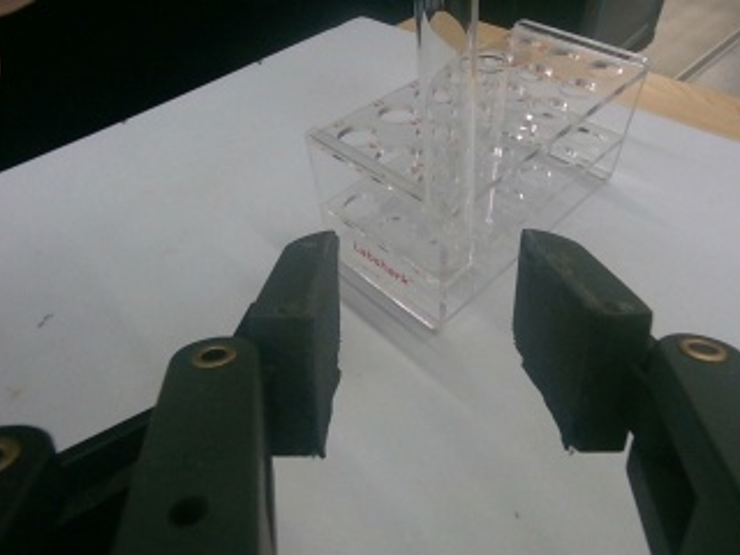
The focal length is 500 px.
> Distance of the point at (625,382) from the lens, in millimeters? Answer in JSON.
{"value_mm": 75}
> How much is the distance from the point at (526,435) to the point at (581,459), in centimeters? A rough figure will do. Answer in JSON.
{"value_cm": 2}
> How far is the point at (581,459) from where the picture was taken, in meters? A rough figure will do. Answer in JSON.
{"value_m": 0.19}
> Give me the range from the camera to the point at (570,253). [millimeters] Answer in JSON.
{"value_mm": 90}
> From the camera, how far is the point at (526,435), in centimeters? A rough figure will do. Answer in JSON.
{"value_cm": 19}
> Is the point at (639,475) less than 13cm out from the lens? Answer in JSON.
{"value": true}
